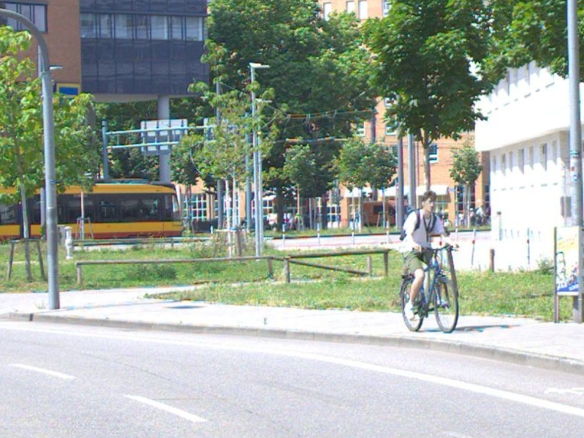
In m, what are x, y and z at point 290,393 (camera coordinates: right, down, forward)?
(-0.02, 1.68, 24.30)

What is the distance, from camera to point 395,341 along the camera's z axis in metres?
32.4

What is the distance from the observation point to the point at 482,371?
27197 millimetres

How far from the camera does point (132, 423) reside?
2051cm

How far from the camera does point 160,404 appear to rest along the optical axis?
2257 cm

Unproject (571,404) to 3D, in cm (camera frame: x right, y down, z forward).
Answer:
(255, 169, 2290)

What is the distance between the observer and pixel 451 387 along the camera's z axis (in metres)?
24.9

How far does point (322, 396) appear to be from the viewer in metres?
23.7

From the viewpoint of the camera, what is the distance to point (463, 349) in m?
30.1

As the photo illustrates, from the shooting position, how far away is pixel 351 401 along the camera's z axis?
23.3 metres

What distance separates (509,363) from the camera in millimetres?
28745
